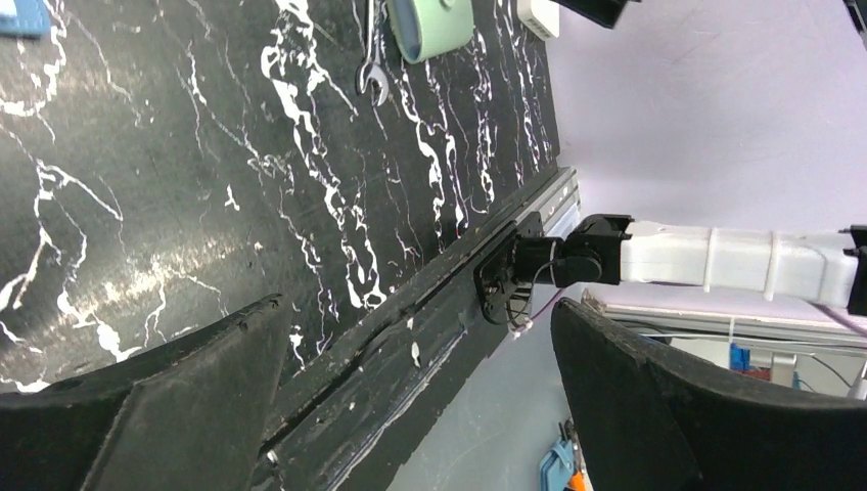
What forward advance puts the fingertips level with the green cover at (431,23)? 32.9 centimeters more.
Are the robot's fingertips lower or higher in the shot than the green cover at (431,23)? In the shot, the robot's fingertips appear lower than the green cover at (431,23).
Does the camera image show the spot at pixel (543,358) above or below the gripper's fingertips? The spot at pixel (543,358) appears below the gripper's fingertips in the camera image.
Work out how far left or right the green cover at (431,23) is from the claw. About 0.8 centimeters right, I think.
